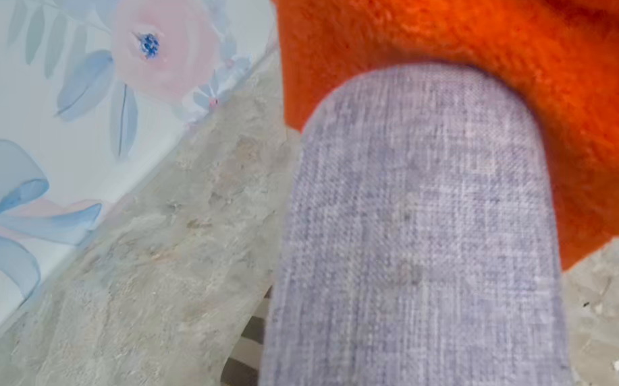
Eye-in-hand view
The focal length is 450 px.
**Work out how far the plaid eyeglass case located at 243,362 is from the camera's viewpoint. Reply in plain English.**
Measured from the camera, the plaid eyeglass case located at 243,362 is 0.326 m away.

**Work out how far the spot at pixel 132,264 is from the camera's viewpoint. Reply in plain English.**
Measured from the camera, the spot at pixel 132,264 is 0.502 m away.

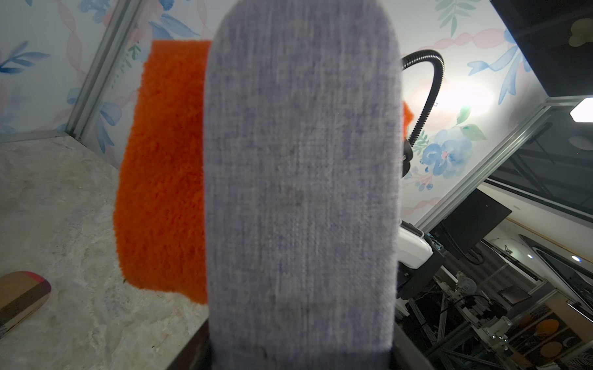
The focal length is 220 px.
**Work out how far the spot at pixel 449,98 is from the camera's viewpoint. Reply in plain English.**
Measured from the camera, the spot at pixel 449,98 is 0.599 m away.

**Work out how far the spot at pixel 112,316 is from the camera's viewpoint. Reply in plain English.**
Measured from the camera, the spot at pixel 112,316 is 0.386 m away.

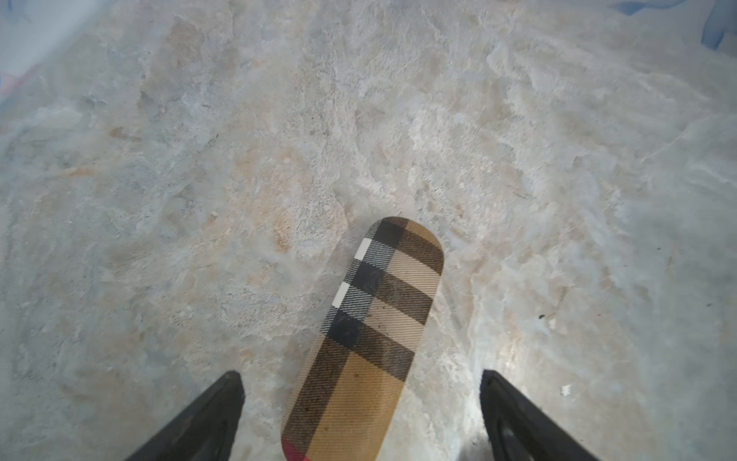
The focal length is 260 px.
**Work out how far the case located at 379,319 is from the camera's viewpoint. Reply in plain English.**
Measured from the camera, the case located at 379,319 is 0.163 m away.

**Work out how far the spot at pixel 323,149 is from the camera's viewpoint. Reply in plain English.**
Measured from the camera, the spot at pixel 323,149 is 0.235 m away.

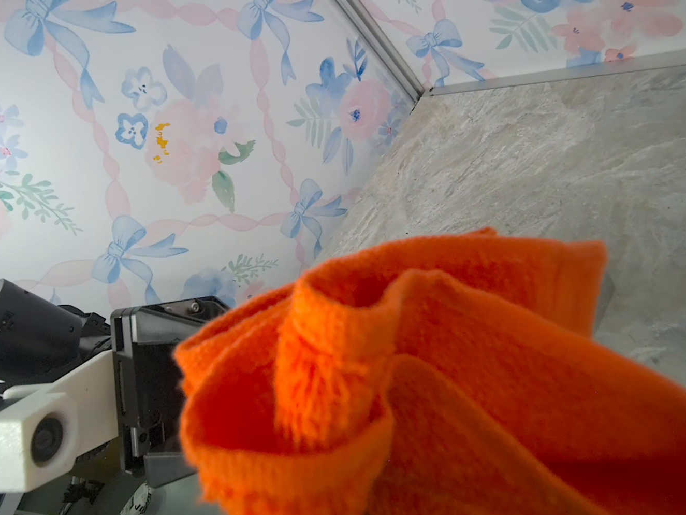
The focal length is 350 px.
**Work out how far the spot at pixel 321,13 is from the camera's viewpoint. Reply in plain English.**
Measured from the camera, the spot at pixel 321,13 is 0.747 m away.

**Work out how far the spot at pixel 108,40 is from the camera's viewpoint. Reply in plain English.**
Measured from the camera, the spot at pixel 108,40 is 0.571 m away.

